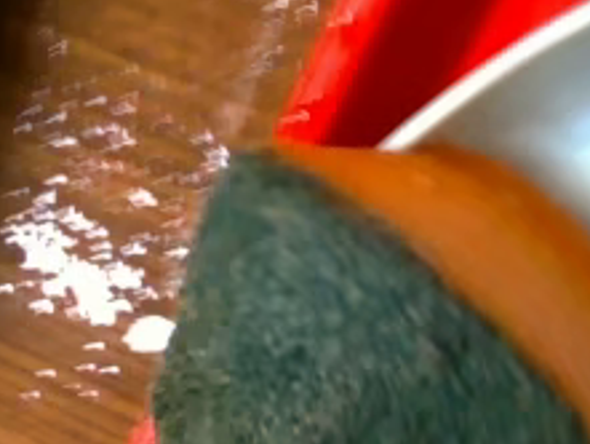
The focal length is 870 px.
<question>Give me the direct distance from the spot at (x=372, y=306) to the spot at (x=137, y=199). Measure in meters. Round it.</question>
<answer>0.05</answer>
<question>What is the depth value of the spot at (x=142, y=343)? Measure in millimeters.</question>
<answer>119</answer>
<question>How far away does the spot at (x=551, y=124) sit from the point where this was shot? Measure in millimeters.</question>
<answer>94</answer>
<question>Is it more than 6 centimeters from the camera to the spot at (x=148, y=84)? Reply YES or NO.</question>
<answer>YES.</answer>
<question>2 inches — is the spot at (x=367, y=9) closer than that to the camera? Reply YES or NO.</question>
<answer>NO.</answer>
